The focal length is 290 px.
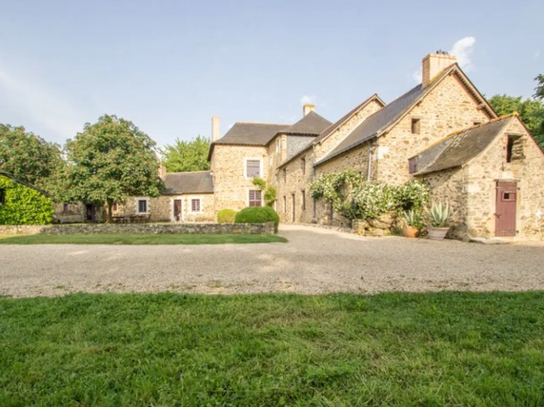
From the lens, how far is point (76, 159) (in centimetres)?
1857

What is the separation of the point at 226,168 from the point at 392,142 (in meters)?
15.5

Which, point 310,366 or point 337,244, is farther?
point 337,244

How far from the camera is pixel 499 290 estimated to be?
4.18 m

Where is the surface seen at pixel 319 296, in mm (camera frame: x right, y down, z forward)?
(591, 1165, 3693)

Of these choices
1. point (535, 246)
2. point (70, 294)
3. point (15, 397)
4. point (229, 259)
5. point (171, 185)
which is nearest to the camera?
point (15, 397)

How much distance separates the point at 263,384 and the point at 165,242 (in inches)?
322

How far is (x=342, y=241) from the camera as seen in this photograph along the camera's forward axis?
10.0 m

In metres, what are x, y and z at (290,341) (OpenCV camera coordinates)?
(0.15, 1.15, 2.43)

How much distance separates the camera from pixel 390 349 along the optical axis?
92.5 inches

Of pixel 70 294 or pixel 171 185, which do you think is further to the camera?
pixel 171 185

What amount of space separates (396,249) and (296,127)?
16838mm

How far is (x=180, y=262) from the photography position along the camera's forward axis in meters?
6.02

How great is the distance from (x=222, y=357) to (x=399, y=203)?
11.7 meters

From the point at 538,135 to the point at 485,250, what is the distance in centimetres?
1606

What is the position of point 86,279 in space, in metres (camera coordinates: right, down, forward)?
(-3.06, 1.25, 4.65)

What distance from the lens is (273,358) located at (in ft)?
7.10

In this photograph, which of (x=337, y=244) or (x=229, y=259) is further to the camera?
(x=337, y=244)

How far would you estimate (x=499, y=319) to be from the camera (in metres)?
2.99

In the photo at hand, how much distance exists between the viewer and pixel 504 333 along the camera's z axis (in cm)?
270

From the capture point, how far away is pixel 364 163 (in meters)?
14.2

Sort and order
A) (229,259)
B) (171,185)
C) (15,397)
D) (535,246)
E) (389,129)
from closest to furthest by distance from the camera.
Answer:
(15,397) → (229,259) → (535,246) → (389,129) → (171,185)

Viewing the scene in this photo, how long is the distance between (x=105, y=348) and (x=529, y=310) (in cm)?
419
